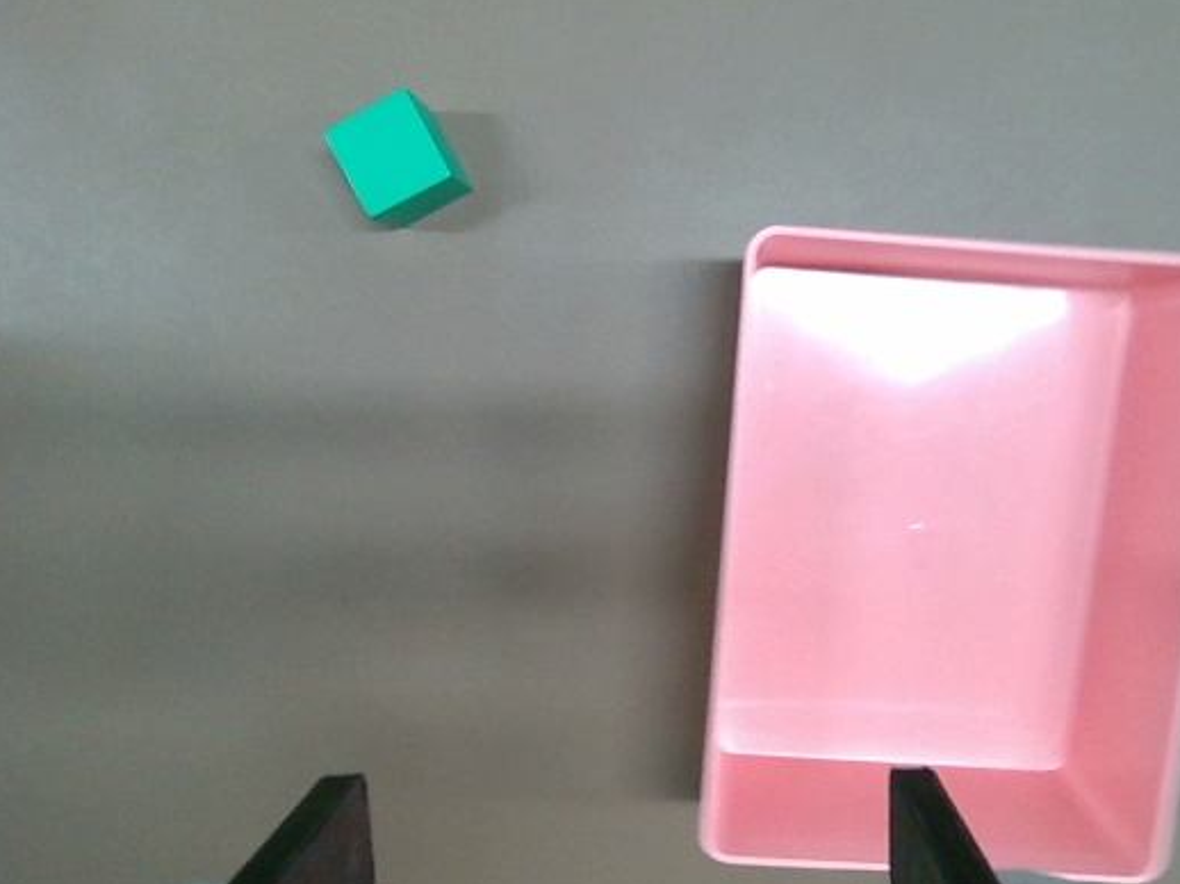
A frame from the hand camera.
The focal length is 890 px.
Measured across, the green cube comes to 0.06 m.
The camera is separated from the pink bin by 0.41 m.
